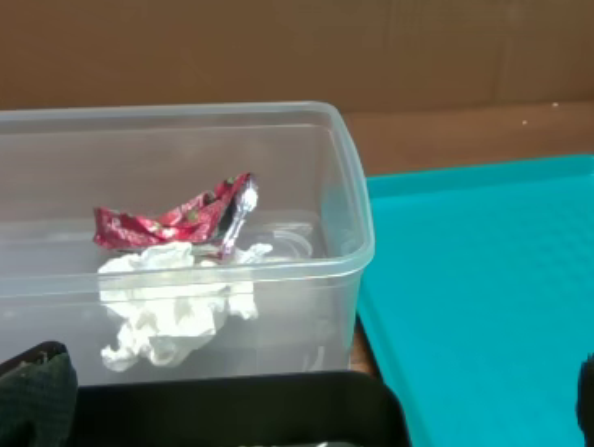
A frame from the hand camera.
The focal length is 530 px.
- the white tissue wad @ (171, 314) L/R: Left.
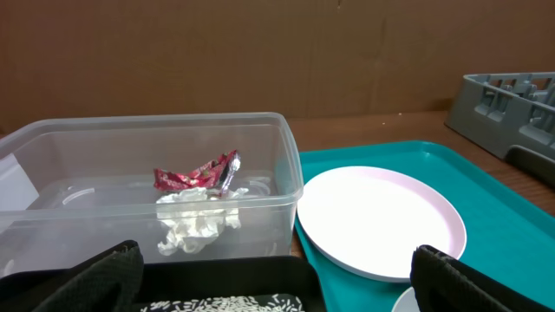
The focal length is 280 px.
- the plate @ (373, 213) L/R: Right.
